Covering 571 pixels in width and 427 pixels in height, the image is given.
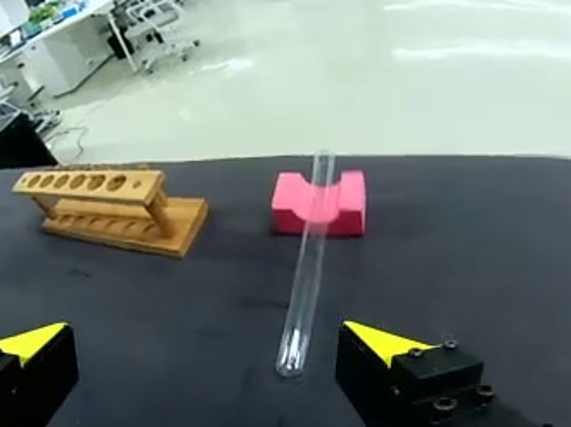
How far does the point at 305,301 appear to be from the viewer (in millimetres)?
289

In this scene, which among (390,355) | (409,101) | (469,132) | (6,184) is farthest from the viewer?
(409,101)

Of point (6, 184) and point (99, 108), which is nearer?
point (6, 184)

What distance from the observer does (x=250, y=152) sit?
178.4 cm

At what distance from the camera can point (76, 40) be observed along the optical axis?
3127 millimetres

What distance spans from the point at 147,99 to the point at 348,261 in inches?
102.49

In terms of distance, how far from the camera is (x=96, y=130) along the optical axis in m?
2.380

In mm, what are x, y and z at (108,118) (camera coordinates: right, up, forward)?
(-1320, 726, 2463)

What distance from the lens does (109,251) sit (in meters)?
0.372

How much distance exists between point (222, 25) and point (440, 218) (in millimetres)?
3647

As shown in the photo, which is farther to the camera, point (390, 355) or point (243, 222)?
point (243, 222)

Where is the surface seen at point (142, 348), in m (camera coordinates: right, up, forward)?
(-0.119, -0.119, 0.284)

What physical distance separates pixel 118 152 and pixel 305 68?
1.324m

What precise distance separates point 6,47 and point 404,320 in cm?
449.9

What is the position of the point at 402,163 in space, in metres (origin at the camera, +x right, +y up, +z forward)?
(0.125, 0.051, 0.373)

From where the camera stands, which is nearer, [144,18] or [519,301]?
[519,301]

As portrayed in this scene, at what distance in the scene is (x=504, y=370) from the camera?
0.699 ft

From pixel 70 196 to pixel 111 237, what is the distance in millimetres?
71

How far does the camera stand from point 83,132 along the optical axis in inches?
95.12

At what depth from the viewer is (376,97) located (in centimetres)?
188.9

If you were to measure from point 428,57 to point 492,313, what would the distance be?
2.261m

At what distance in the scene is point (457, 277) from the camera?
0.899 feet

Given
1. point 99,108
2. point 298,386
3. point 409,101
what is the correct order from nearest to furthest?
point 298,386
point 409,101
point 99,108
